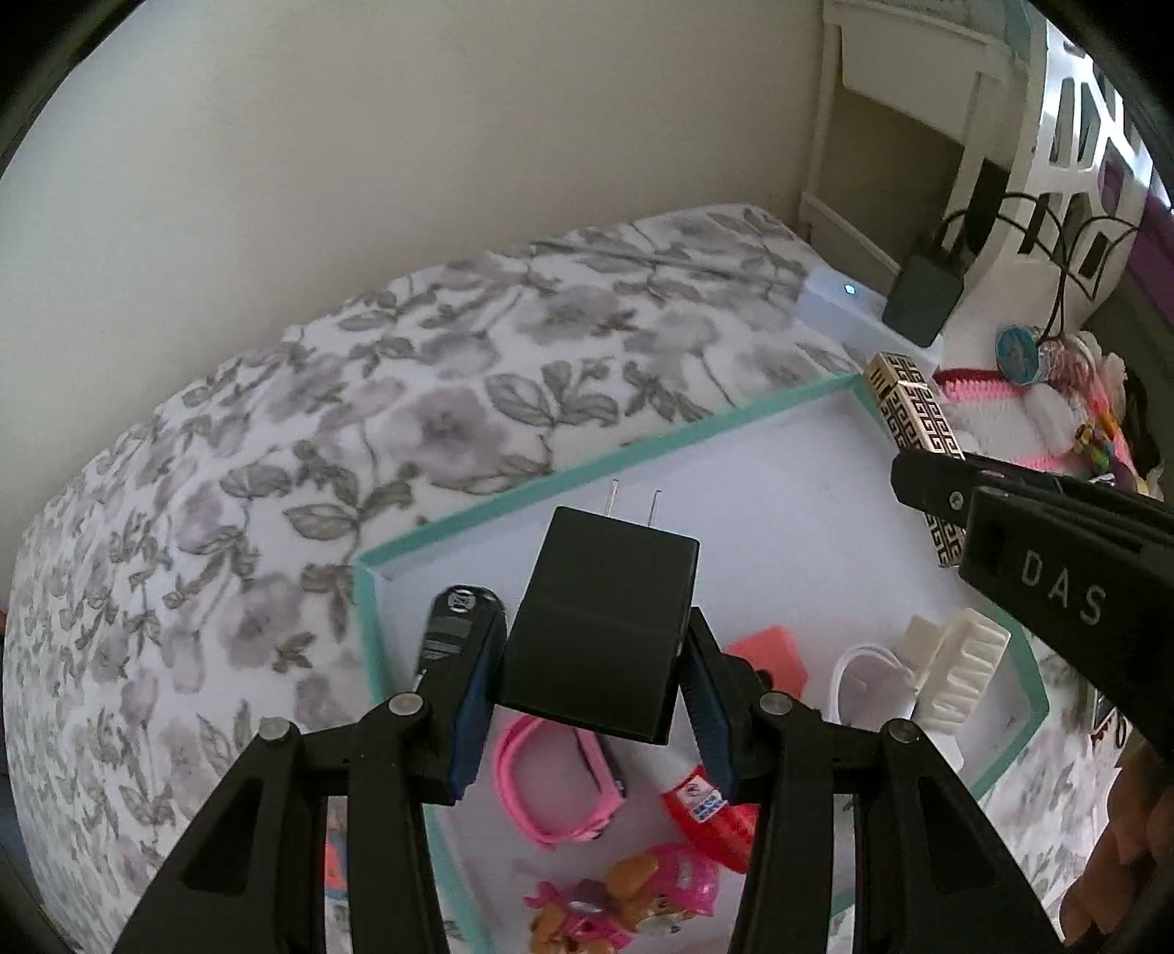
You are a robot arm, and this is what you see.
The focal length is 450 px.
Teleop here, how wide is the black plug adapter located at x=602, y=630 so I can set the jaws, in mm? 38 millimeters.
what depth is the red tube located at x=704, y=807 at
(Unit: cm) 13.9 centimeters.
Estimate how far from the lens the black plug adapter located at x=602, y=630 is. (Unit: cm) 9.6 centimeters.
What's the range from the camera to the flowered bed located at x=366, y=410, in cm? 27.3 centimeters.
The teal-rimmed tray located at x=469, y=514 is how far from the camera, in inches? 7.9 inches.
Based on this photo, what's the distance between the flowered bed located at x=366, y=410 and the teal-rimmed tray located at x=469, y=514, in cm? 13.7 centimeters.
